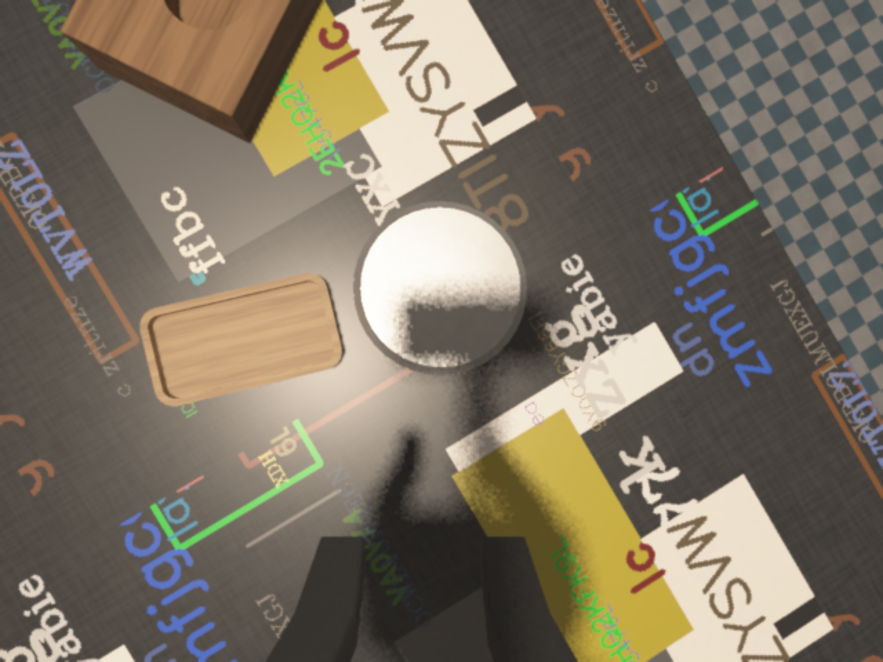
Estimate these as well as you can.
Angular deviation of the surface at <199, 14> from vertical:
90°
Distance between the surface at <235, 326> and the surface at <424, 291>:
10 centimetres
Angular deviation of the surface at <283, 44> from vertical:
0°
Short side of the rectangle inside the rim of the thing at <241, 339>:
4 centimetres
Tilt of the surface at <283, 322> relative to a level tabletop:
0°
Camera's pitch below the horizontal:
85°
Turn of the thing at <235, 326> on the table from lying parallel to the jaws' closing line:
14°
